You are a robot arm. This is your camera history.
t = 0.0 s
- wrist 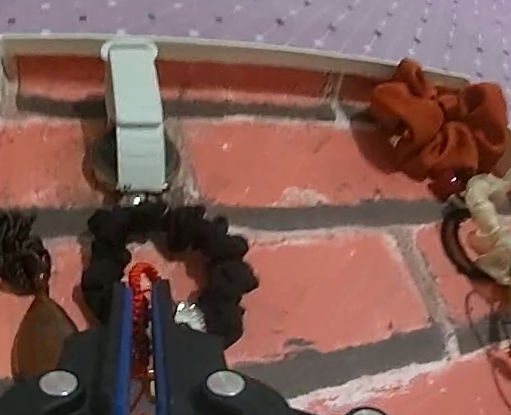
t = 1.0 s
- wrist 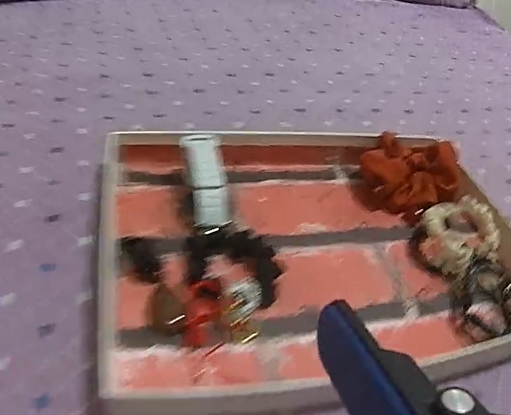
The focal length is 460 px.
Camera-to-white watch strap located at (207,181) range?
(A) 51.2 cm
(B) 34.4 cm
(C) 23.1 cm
B
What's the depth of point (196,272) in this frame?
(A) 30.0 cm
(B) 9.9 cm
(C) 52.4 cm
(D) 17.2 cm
A
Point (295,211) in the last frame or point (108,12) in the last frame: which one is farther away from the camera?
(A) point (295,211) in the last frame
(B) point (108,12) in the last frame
B
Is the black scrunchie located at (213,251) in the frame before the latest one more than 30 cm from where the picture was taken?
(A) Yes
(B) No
B
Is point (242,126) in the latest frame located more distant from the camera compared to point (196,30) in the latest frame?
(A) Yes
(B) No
B
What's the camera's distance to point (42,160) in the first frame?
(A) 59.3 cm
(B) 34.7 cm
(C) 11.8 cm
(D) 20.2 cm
D
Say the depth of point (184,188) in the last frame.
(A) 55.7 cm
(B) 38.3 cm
B
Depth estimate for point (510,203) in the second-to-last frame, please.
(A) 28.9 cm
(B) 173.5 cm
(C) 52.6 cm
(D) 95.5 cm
A
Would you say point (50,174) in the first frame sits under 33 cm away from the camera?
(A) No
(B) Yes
B
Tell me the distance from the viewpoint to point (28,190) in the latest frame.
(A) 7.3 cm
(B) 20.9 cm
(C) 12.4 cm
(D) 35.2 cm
D
